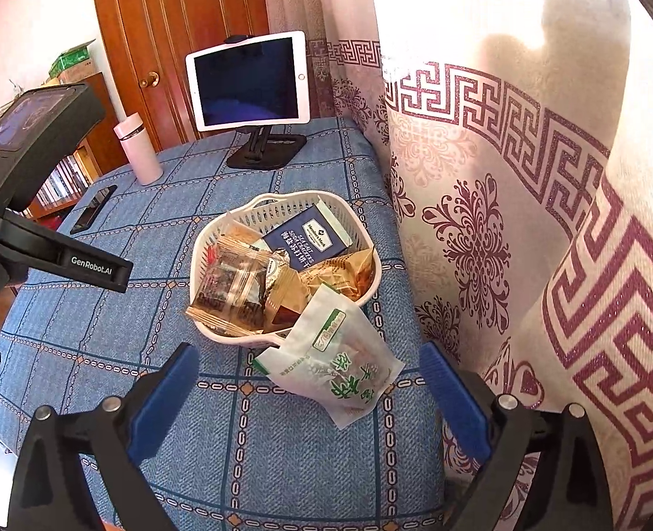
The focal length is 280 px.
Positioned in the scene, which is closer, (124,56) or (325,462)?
(325,462)

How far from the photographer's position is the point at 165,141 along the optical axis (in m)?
1.045

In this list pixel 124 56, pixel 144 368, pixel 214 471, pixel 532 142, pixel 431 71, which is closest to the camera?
pixel 532 142

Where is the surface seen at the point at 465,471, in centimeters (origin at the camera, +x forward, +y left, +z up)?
(13.6, -9.8, -14.0)

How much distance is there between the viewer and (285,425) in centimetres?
21.1

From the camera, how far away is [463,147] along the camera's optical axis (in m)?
0.190

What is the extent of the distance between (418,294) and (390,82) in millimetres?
249

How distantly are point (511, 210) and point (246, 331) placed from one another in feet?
0.702

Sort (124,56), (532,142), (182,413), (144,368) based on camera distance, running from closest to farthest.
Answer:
(532,142) < (182,413) < (144,368) < (124,56)

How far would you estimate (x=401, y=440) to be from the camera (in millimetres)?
184

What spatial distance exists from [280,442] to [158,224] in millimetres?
397

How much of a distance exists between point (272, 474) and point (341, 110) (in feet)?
2.337

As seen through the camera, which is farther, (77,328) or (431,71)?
(77,328)

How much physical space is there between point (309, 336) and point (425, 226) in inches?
6.36

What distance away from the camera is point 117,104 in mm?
848

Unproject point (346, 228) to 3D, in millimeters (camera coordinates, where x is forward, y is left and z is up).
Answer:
(288, -21, 38)

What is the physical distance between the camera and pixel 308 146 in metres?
0.540

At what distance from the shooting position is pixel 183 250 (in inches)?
14.49

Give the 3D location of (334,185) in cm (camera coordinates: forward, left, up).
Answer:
(43.0, -1.3, 12.5)

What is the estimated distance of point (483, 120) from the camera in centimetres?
15.8

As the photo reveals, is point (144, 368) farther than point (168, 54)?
No

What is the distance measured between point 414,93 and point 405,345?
0.697 ft

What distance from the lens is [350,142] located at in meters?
0.513
